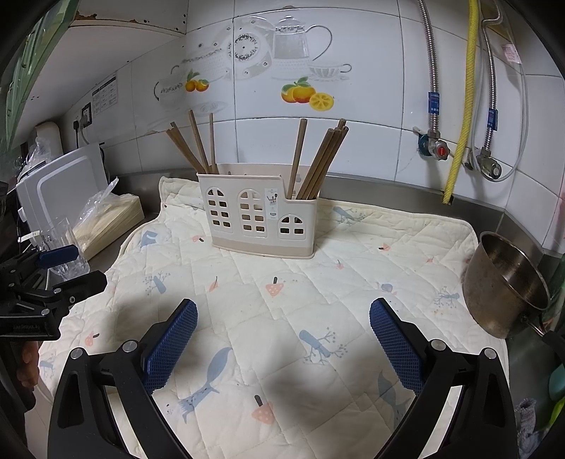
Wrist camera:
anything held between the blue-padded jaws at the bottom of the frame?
No, nothing
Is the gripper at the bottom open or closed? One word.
Open
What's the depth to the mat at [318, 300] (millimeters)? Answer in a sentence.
The image puts the mat at [318, 300] at a depth of 289 mm.
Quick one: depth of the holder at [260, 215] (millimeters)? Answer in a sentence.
Relative to the camera, the holder at [260, 215] sits at a depth of 334 mm.
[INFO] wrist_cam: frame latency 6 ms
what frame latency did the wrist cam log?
6 ms
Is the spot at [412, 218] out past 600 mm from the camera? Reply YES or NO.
NO
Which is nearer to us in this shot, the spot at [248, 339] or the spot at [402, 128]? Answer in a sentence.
Measured from the camera, the closer of the spot at [248, 339] and the spot at [402, 128] is the spot at [248, 339].
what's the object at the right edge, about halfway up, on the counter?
It's a round metal pot.
